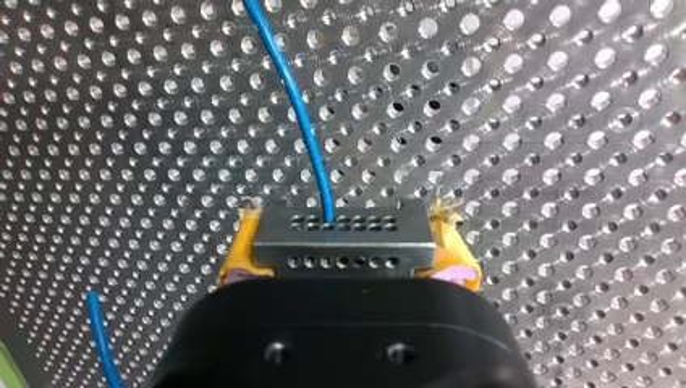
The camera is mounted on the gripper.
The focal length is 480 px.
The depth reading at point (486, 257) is 29.4 cm.
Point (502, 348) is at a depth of 7.2 cm.
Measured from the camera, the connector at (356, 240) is 11.4 cm away.
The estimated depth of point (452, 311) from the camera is 7.8 cm.
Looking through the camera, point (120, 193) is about 36.4 cm away.
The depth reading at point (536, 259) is 28.4 cm.
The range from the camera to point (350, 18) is 25.0 cm.
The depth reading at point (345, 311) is 7.8 cm.
